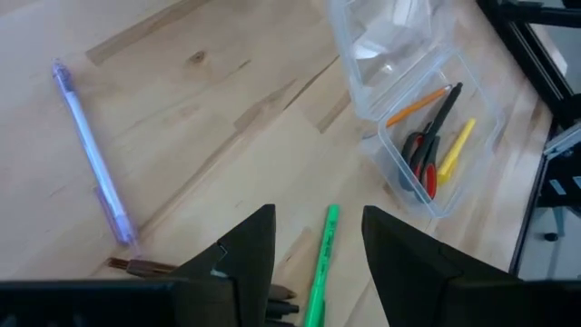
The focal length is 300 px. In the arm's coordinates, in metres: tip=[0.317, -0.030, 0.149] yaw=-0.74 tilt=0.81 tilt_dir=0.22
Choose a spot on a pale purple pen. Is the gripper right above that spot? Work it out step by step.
Pale purple pen: at (89, 155)
Spot straight below the gripper: (211, 236)
Error right in the picture ≈ -0.090 m
Error up in the picture ≈ 0.052 m
Picture right, in the arm's axes = (cos(yaw), sin(yaw)) = (cos(-0.74), sin(-0.74)) = (0.738, -0.674)
Picture up, in the arm's axes = (-sin(yaw), cos(yaw)) = (0.674, 0.738)
Move = error right × picture right + error up × picture up = -0.090 × (0.738, -0.674) + 0.052 × (0.674, 0.738) = (-0.031, 0.099) m
Goal = tip + move = (0.317, -0.030) + (-0.031, 0.099) = (0.286, 0.069) m
Distance to move = √((-0.031)² + 0.099²) = 0.104 m
Lined up (within 0.02 m)? 0.104 ≥ 0.02, so no
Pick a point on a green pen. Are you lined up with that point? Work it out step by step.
Green pen: at (320, 263)
Spot straight below the gripper: (211, 236)
Error right in the picture ≈ 0.098 m
Error up in the picture ≈ -0.021 m
Picture right, in the arm's axes = (cos(yaw), sin(yaw)) = (cos(-0.74), sin(-0.74)) = (0.738, -0.674)
Picture up, in the arm's axes = (-sin(yaw), cos(yaw)) = (0.674, 0.738)
Move = error right × picture right + error up × picture up = 0.098 × (0.738, -0.674) + (-0.021) × (0.674, 0.738) = (0.058, -0.082) m
Goal = tip + move = (0.317, -0.030) + (0.058, -0.082) = (0.375, -0.112) m
Distance to move = √(0.058² + (-0.082)²) = 0.100 m
Lined up (within 0.02 m)? 0.100 ≥ 0.02, so no
